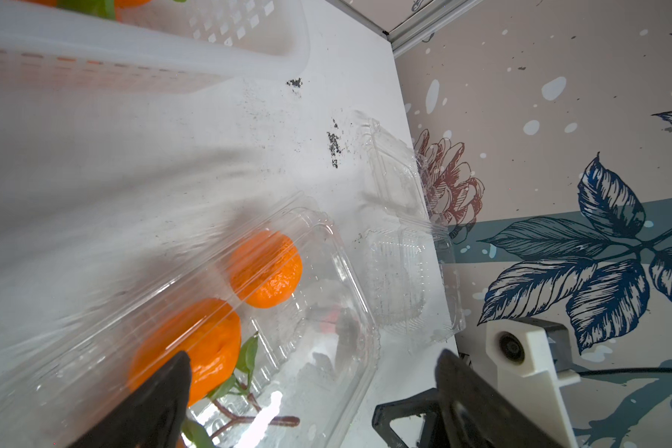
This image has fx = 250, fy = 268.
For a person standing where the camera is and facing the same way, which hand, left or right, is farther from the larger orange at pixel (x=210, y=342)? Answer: Right.
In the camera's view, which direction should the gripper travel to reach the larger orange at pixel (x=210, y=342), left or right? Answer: Left.
